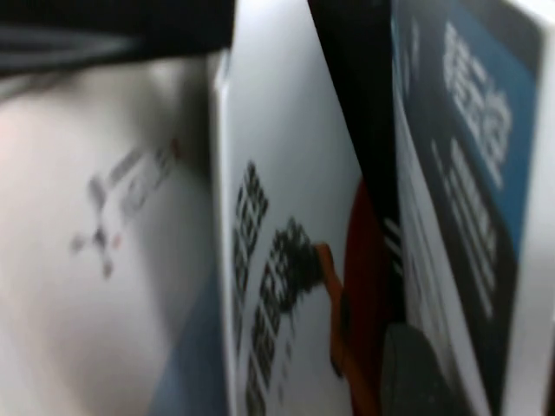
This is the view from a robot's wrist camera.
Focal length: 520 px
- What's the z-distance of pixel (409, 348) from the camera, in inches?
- 3.9 inches.
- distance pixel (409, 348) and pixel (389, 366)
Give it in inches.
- 0.2 inches.
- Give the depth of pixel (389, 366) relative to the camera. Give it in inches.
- 3.8 inches.
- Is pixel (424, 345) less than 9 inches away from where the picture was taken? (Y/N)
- Y.
